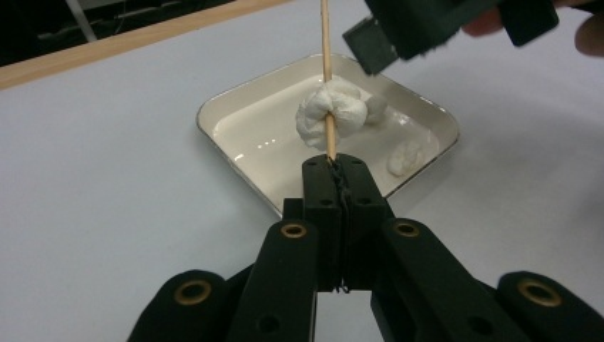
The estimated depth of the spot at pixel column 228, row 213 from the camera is 19.4 centimeters.
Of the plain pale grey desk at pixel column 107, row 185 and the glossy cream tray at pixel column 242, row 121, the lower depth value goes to the plain pale grey desk.
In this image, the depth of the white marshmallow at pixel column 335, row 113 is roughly 14.6 centimeters.
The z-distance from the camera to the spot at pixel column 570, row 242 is 17.9 centimeters.
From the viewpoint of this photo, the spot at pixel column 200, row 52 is 32.6 centimeters away.
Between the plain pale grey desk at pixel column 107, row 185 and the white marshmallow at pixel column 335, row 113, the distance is 16.5 centimeters.
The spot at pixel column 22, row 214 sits 19.4 centimeters from the camera.
